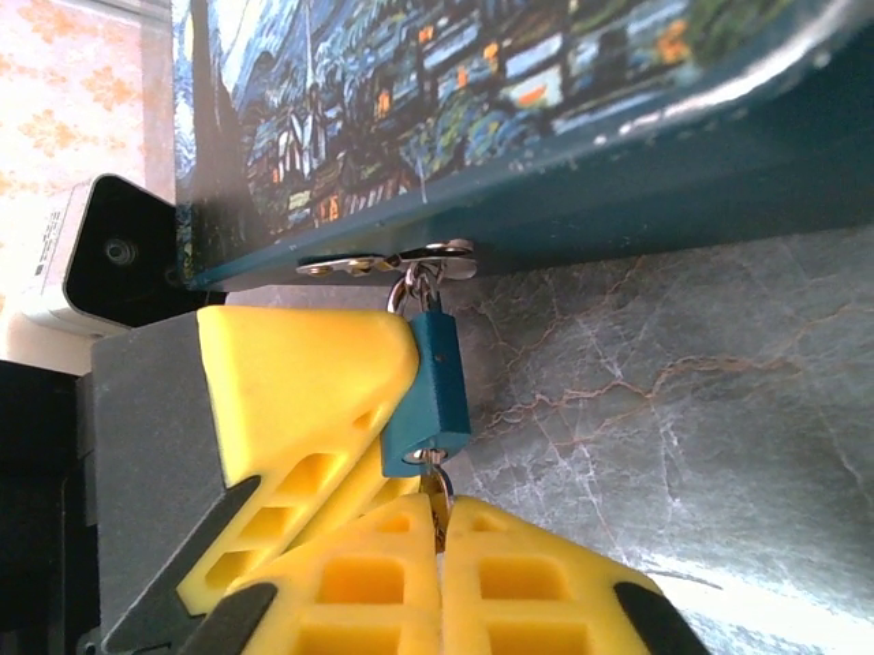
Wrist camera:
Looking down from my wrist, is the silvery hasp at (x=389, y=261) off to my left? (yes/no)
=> yes
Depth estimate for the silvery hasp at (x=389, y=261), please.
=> Looks like 9.9 centimeters.
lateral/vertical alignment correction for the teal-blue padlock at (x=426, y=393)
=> Just 0.3 centimeters left and 1.8 centimeters up.
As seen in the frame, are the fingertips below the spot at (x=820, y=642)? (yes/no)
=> No.
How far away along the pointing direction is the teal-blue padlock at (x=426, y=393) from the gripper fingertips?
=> About 1.4 centimeters, forward only.
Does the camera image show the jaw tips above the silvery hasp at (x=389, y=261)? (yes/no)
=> No.
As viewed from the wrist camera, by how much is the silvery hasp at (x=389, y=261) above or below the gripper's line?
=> A correction of 4.0 centimeters up.
